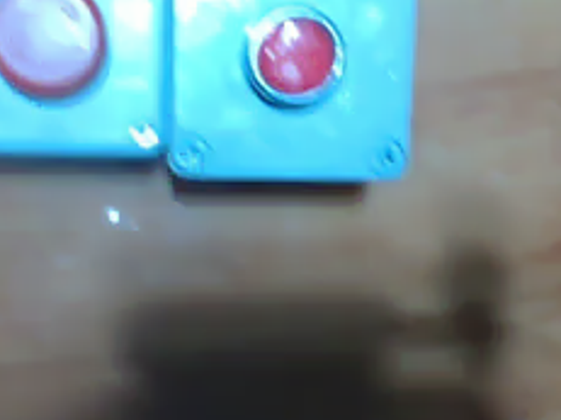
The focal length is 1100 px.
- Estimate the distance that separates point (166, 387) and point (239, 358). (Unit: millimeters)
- 30 millimeters.
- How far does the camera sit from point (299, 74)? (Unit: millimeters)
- 321 millimeters.
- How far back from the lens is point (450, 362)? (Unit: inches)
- 17.1 inches.
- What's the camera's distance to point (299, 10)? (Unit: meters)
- 0.322 meters.
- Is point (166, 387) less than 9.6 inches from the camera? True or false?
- False.
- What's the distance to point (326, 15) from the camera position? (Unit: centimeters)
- 33.1 centimeters.
